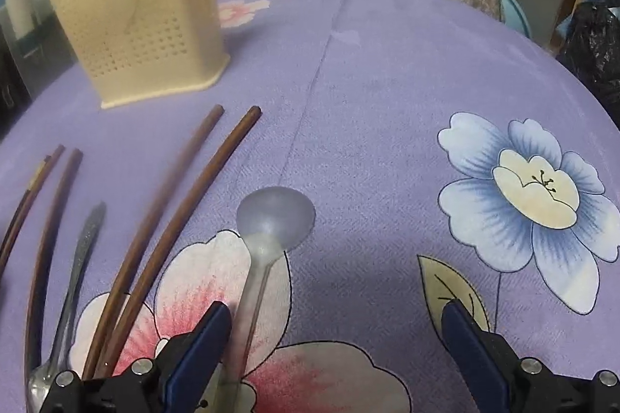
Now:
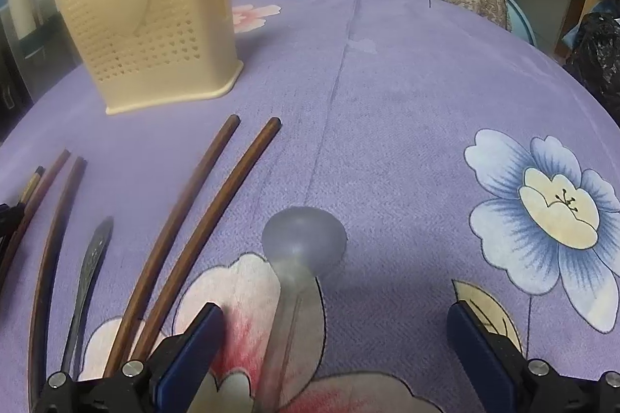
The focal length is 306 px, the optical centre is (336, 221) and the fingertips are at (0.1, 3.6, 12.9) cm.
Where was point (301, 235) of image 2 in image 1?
[272, 212]
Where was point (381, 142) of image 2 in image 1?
[356, 127]
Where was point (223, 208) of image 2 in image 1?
[203, 191]
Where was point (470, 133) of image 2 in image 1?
[446, 118]
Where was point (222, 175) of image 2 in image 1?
[204, 160]
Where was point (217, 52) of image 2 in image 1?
[203, 47]
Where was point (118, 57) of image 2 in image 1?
[111, 54]
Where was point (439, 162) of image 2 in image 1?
[411, 145]
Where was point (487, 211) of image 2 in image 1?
[457, 190]
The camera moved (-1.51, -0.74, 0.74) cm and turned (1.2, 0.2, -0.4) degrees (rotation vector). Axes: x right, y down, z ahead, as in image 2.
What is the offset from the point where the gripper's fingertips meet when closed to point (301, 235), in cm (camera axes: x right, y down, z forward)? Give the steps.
Same point in image 1: (272, 212)
Lens distortion: small
With the camera's turn undone = (272, 212) rotated by (-1.2, -0.2, 0.4) degrees = (271, 218)
Disparity in x = 271 − 301 = -30 px
Pixels from centre = 271 − 336 = -65 px
Depth = (focal length × move right − pixels from centre × move ahead) / disparity = (306 × (-1.51) − (-65) × 0.74) / (-30) = (-462.06 − (-48.1)) / (-30) = -413.96 / (-30) = 13.8 cm
Right of the camera = (x − centre x) × depth / focal length = (301 − 336) × 13.8 / 306 = -1.6 cm
Down from the camera = (y − centre y) × depth / focal length = (235 − 221) × 13.8 / 306 = 0.6 cm
From the fingertips = (right, down, depth) − fingertips = (-1.6, 0.6, 13.8) − (0.1, 3.6, 12.9) = (-1.7, -3.0, 0.9) cm
If I closed now, would that point be between the fingertips? no
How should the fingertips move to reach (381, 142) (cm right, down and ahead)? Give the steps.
Same point in image 1: (356, 127)
Lens distortion: small
With the camera's turn undone = (356, 127) rotated by (-1.2, -0.2, 0.4) degrees = (355, 134)
Disparity in x = 355 − 381 = -26 px
Pixels from centre = 355 − 336 = 19 px
Depth = (focal length × move right − pixels from centre × move ahead) / disparity = (306 × (-1.51) − 19 × 0.74) / (-26) = (-462.06 − 14.06) / (-26) = -476.12 / (-26) = 18.3 cm
Right of the camera ≈ 2.8 cm
Down from the camera ≈ -4.9 cm
From the fingertips = (right, down, depth) − fingertips = (2.8, -4.9, 18.3) − (0.1, 3.6, 12.9) = (2.7, -8.5, 5.4) cm
If I closed now, would that point be between the fingertips? no
